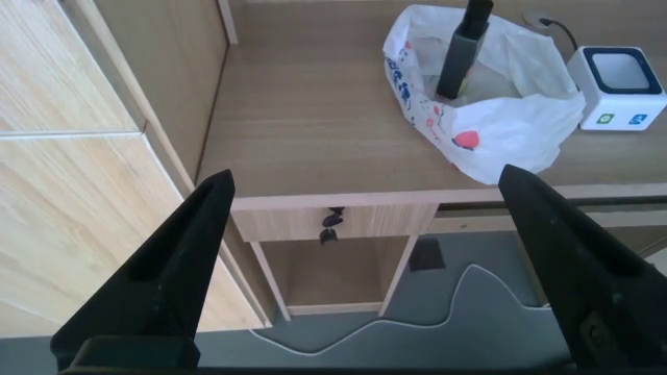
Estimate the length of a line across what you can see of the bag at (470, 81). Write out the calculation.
True size ≈ 28.4 cm
Edges: (391, 29), (562, 141)
Apparent size = sqrt((562 - 391)^2 + (141 - 29)^2) = 204 px
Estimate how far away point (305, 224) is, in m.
0.50
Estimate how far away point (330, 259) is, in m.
0.98
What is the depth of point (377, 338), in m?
0.99
